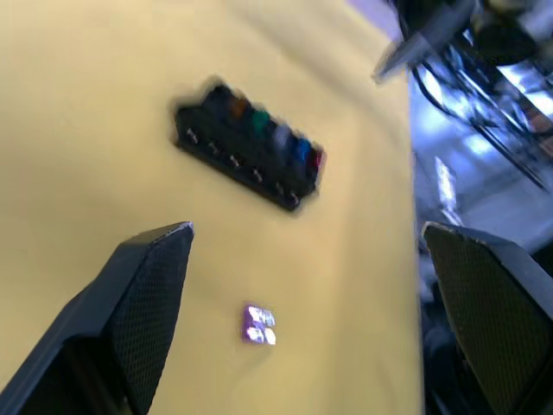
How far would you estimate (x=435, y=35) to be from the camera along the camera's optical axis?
0.614 feet

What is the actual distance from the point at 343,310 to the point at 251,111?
0.445 ft

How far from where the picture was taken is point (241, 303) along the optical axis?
0.177 meters

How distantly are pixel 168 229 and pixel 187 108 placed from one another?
0.127 metres

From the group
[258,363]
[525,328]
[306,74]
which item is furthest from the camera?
[306,74]

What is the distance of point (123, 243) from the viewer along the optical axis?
0.244 ft

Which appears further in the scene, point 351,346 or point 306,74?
point 306,74

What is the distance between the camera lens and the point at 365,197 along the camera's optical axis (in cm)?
28.6

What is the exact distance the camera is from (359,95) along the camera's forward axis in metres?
0.376

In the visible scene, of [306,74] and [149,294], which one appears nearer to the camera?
[149,294]

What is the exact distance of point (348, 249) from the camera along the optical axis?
24.5 cm

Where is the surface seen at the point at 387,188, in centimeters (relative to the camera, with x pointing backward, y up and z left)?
(-31.5, 1.4, -10.3)

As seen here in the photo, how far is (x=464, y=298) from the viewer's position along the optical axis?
0.262 ft

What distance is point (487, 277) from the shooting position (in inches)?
2.83

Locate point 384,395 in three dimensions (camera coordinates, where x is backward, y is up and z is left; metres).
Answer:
(-0.197, -0.113, -0.064)

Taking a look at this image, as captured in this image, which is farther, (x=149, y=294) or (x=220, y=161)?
(x=220, y=161)

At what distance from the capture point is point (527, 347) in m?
0.061

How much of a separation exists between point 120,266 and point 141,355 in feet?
0.058

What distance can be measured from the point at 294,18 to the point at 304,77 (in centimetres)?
9.9

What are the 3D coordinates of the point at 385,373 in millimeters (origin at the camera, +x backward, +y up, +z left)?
(-206, -104, -67)

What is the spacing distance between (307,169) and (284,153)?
0.018 meters

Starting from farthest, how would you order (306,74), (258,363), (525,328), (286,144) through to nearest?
(306,74) → (286,144) → (258,363) → (525,328)
